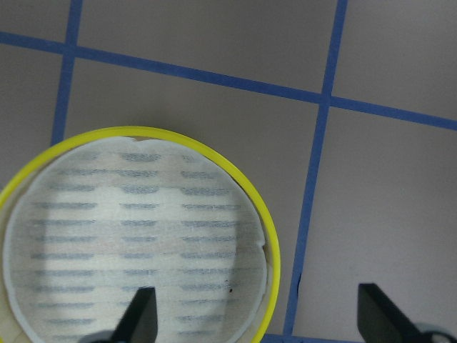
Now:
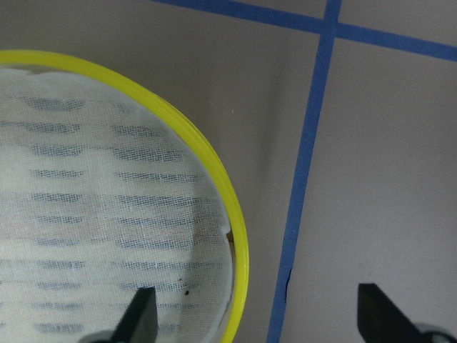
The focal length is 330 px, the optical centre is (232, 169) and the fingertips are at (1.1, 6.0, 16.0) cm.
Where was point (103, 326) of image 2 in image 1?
[170, 318]
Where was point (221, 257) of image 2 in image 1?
[256, 263]
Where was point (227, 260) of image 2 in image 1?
[261, 265]
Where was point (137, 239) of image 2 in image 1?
[196, 252]
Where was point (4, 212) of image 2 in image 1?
[101, 235]
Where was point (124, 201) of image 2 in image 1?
[188, 225]
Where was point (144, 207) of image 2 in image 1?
[202, 228]
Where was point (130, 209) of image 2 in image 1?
[191, 230]
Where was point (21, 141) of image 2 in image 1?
[115, 184]
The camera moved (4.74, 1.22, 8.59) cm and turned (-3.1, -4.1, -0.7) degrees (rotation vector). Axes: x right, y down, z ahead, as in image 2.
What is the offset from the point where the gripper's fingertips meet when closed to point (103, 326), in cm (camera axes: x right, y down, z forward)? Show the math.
In image 1: (170, 318)
Lens distortion: small
With the camera's turn undone = (170, 318) rotated by (3.1, 4.1, 0.7) degrees = (194, 295)
Shift in x = 194 - 103 = 91 px
Pixels from centre = 194 - 232 = -38 px
Depth = (focal length × move right - pixels from centre × move ahead) / shift = (330 × 4.74 - (-38) × 8.59) / 91 = (1564.2 - (-326.42)) / 91 = 1890.62 / 91 = 20.8 cm
Right of the camera = (x - centre x) × depth / focal length = (103 - 232) × 20.8 / 330 = -8.1 cm
Down from the camera = (y - centre y) × depth / focal length = (326 - 169) × 20.8 / 330 = 9.9 cm
From the fingertips = (right, down, depth) - fingertips = (-8.1, 9.9, 20.8) - (1.1, 6.0, 16.0) = (-9.2, 3.9, 4.8) cm
Between the fingers? no
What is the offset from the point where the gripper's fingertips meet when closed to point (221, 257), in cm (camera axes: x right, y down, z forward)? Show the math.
In image 1: (256, 263)
Lens distortion: small
With the camera's turn undone = (256, 263) rotated by (3.1, 4.1, 0.7) degrees = (278, 245)
Shift in x = 278 - 221 = 57 px
Pixels from centre = 278 - 232 = 46 px
Depth = (focal length × move right - pixels from centre × move ahead) / shift = (330 × 4.74 - 46 × 8.59) / 57 = (1564.2 - 395.14) / 57 = 1169.06 / 57 = 20.5 cm
Right of the camera = (x - centre x) × depth / focal length = (221 - 232) × 20.5 / 330 = -0.7 cm
Down from the camera = (y - centre y) × depth / focal length = (257 - 169) × 20.5 / 330 = 5.5 cm
From the fingertips = (right, down, depth) - fingertips = (-0.7, 5.5, 20.5) - (1.1, 6.0, 16.0) = (-1.8, -0.5, 4.5) cm
Between the fingers? no
